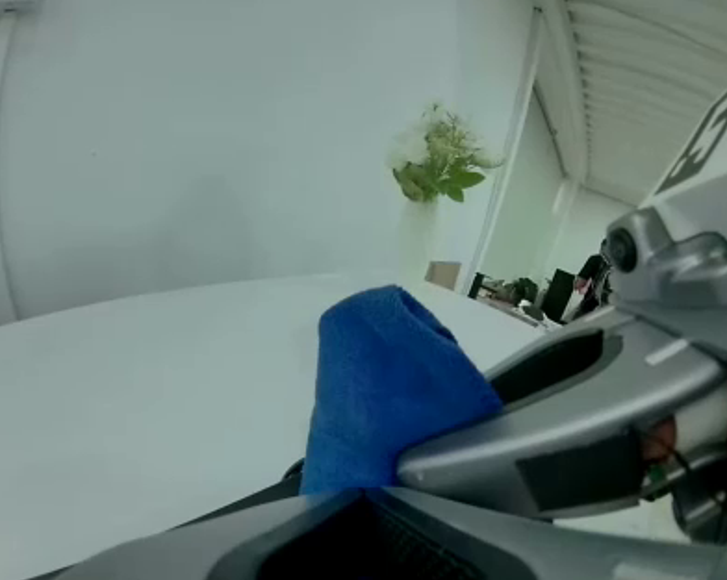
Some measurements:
How far into the scene is the point at 440,115, counting from the camera in mm?
Answer: approximately 380 mm
How far into the scene is the point at 599,388, counting from the camera in mm?
Answer: approximately 58 mm
How far into the scene is the point at 377,475, counting from the camera in mm?
Answer: approximately 83 mm
How far into the scene is the point at 566,265, counting from the camera in mm?
Answer: approximately 3824 mm
How far into the scene is the point at 507,458, counting from the camera in mm?
Answer: approximately 59 mm
